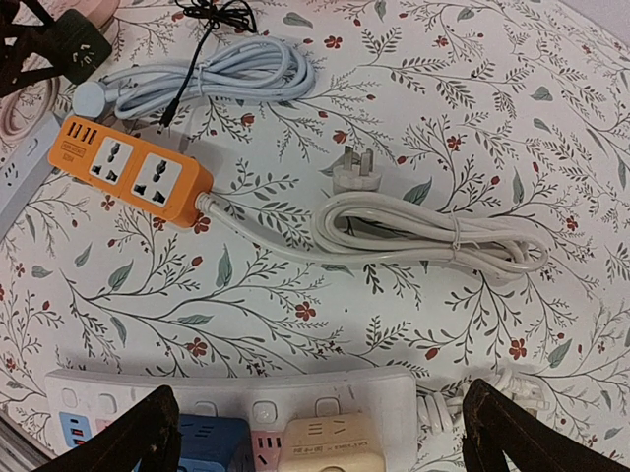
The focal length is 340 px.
When pixel columns are numbered from the left, which object has the smaller column index, the beige cube @ 330,443 or the blue cube @ 212,437?
the blue cube
Should a person facing the camera turn right to look at the blue cube @ 212,437?
yes
If the white power strip @ 247,394 is the target, is a rightward correction in the camera view the wrong move?
yes
